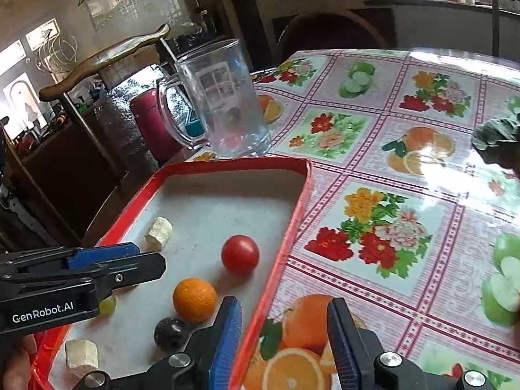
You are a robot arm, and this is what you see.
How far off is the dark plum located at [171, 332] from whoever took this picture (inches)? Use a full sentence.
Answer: Measured from the camera, the dark plum located at [171, 332] is 7.6 in away.
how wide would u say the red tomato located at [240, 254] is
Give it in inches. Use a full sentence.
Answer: The real width of the red tomato located at [240, 254] is roughly 1.2 in.
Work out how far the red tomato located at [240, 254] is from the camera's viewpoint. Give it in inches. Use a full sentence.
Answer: The red tomato located at [240, 254] is at a depth of 8.8 in.
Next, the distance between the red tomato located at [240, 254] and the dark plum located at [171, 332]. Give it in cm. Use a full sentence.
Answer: A straight line from the red tomato located at [240, 254] to the dark plum located at [171, 332] would be 8.1 cm long.
